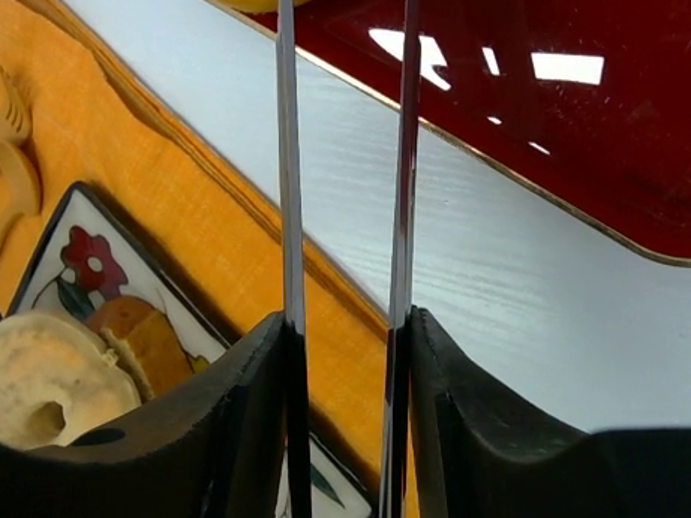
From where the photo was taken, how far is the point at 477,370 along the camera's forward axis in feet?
0.330

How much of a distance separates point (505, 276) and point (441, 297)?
27mm

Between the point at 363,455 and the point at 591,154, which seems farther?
the point at 363,455

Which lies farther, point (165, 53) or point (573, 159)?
point (165, 53)

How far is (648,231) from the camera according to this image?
0.576 ft

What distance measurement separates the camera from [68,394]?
0.847 feet

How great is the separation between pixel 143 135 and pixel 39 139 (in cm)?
7.9

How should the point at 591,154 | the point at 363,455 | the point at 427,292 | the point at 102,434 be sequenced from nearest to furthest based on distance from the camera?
the point at 102,434 < the point at 591,154 < the point at 427,292 < the point at 363,455

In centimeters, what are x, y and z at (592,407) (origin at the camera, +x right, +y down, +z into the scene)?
(8.8, 5.3, 20.8)

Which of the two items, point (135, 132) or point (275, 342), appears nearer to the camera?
point (275, 342)

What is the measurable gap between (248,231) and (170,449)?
190mm

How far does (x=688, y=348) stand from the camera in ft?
0.615

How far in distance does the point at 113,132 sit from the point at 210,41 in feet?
0.210

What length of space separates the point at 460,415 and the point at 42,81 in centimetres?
28.5

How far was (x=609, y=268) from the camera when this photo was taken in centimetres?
19.3

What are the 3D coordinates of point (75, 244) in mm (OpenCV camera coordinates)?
(-132, -7, 295)

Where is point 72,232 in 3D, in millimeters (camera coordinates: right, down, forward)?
(-133, -13, 293)

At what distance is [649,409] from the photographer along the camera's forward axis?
0.199m

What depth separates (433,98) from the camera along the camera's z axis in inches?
7.93

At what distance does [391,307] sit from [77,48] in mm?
187

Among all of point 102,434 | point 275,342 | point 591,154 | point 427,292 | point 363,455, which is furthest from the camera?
point 363,455

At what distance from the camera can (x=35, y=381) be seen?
26.1cm

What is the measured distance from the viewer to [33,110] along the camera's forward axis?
0.980ft
